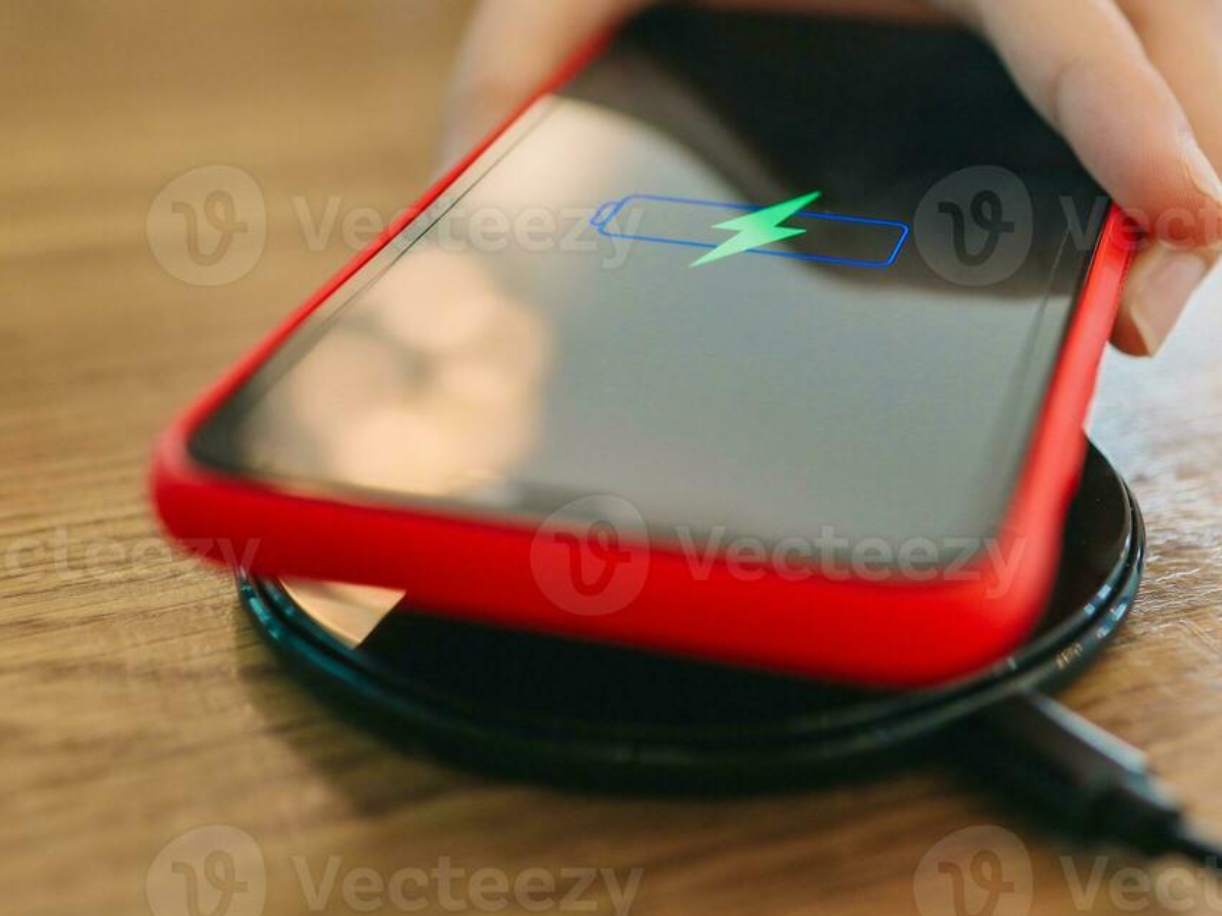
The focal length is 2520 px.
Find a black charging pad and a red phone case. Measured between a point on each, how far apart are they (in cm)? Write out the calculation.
Black charging pad: at (667, 693), depth ~ 22.7 cm
Red phone case: at (661, 574), depth ~ 21.3 cm
Difference in the image plane ~ 1.2 cm
Depth difference = 22.7 - 21.3 = 1.4 cm
Distance = sqrt(difference in the image plane**2 + depth difference**2) = sqrt(1.2**2 + 1.4**2) = 1.8 cm
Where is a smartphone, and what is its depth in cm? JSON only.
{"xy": [703, 362], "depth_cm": 24.7}
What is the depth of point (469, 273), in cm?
26.7
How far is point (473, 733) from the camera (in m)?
0.224
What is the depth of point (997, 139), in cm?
29.9
